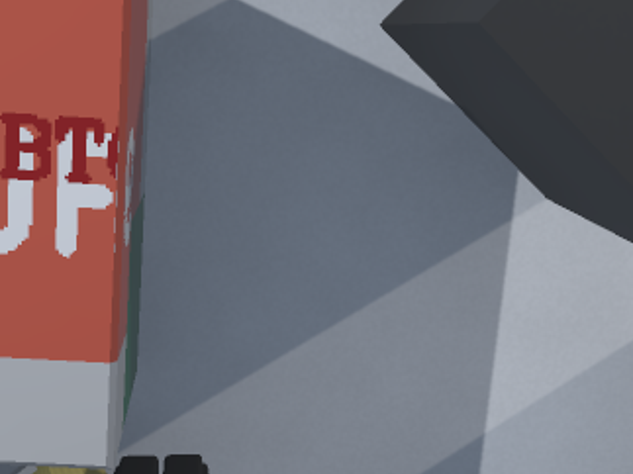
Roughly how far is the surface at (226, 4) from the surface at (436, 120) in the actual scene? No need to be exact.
Roughly 3 centimeters.

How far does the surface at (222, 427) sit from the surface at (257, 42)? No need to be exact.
Roughly 6 centimeters.

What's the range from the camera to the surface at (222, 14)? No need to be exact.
Roughly 13 centimeters.

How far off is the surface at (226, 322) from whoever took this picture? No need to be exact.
Roughly 14 centimeters.

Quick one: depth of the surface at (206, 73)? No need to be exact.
Roughly 13 centimeters.

